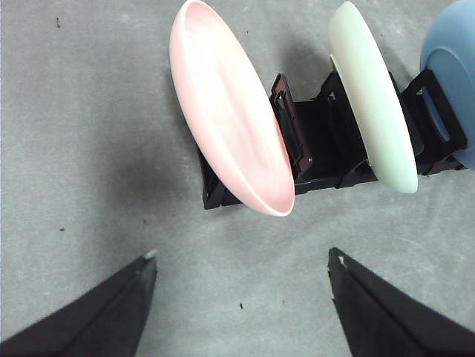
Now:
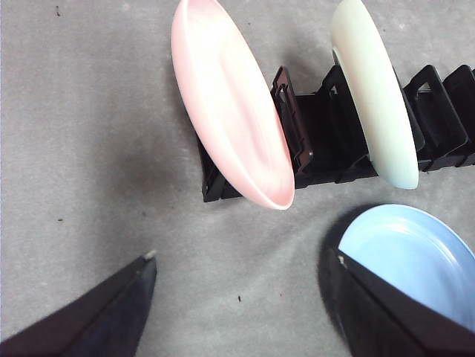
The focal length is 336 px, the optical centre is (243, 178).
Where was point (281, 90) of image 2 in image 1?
[280, 97]
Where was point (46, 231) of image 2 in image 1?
[48, 241]
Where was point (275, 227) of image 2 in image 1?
[276, 233]
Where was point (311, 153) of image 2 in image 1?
[310, 159]
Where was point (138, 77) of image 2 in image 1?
[138, 87]
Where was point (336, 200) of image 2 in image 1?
[336, 206]
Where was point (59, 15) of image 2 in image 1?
[59, 26]
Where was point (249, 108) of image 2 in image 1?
[248, 116]
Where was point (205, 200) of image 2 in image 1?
[205, 207]
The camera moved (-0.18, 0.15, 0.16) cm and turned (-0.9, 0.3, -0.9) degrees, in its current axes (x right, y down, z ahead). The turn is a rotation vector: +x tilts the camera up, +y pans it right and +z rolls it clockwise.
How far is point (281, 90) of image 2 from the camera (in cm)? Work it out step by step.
In image 1: (280, 97)
Lens distortion: small
With the camera's turn undone = (280, 97) rotated by (0.9, -0.3, 0.9) degrees = (280, 92)
Parallax in y = 92 - 90 = 2 px, too small to triangulate
Estimated depth ~ 37.6 cm
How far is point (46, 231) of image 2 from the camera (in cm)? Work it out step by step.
In image 1: (48, 241)
Lens distortion: small
With the camera's turn undone = (48, 241) rotated by (0.9, -0.3, 0.9) degrees = (45, 233)
Parallax in y = 233 - 231 = 2 px, too small to triangulate
Estimated depth ~ 30.6 cm
